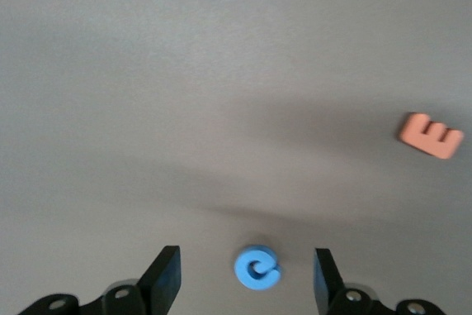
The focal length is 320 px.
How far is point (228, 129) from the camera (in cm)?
22.1
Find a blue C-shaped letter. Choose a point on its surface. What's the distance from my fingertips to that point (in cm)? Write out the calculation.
Where the fingertips would meet: at (246, 270), depth ≈ 16.4 cm
Blue C-shaped letter: at (257, 269), depth ≈ 23.3 cm
Forward = object depth - fingertip depth = 23.3 - 16.4 = 6.9 cm
Right of the fingertips ≈ 0.4 cm
Down from the fingertips ≈ 2.6 cm
Total distance = √(forward² + right² + down²) = √(6.9² + 0.4² + 2.6²) = 7.4 cm
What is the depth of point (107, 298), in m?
0.108
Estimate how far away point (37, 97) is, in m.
0.230
